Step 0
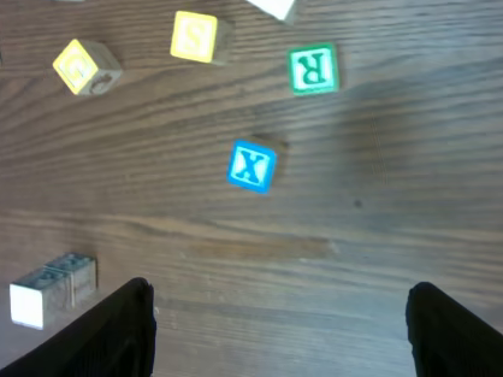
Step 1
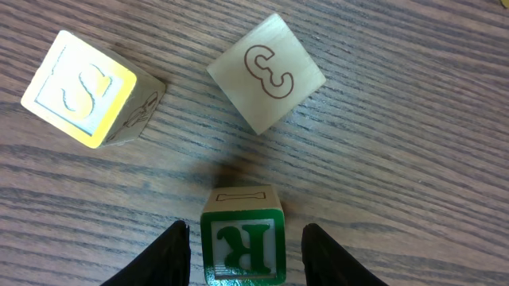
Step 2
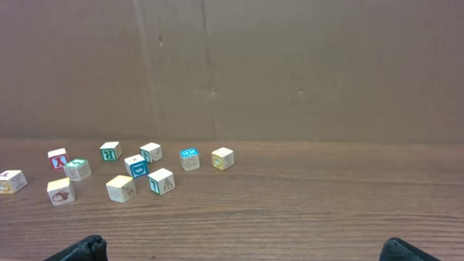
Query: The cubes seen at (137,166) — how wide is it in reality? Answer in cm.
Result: ~3.8 cm
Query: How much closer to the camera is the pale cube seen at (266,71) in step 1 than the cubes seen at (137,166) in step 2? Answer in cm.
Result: 42.0 cm
